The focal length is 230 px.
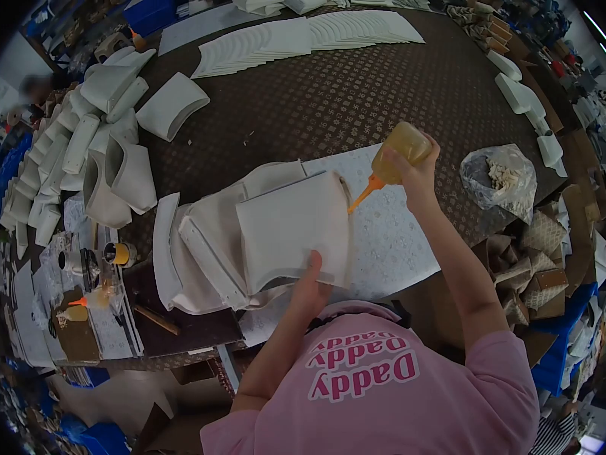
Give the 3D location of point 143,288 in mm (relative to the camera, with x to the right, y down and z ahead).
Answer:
(-514, 190, 603)

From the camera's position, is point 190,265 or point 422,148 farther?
point 190,265

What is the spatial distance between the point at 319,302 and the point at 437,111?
869mm

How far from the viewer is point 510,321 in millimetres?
853

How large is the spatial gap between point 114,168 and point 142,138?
0.203 m

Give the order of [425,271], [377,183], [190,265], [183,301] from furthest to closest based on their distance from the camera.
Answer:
[425,271], [190,265], [183,301], [377,183]

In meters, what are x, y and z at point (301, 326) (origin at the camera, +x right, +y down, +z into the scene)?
(-0.004, 0.169, 0.375)

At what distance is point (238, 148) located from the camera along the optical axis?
2.340ft

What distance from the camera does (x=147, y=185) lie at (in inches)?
25.33

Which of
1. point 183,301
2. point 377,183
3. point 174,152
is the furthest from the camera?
point 174,152

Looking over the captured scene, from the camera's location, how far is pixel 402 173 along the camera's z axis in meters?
0.322

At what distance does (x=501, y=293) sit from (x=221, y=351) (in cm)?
125.4

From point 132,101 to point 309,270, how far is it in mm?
1026

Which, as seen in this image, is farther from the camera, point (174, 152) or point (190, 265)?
point (174, 152)

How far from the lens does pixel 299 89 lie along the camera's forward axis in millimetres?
748

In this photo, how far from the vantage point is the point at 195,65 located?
2.590ft

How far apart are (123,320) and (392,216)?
3.257 feet

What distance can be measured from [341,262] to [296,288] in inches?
3.48

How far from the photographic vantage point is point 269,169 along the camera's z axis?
0.589 meters

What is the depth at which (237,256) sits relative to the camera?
0.559 meters

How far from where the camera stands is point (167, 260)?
1.673 feet

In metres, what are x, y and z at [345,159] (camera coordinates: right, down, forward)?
(0.131, -0.215, 0.702)
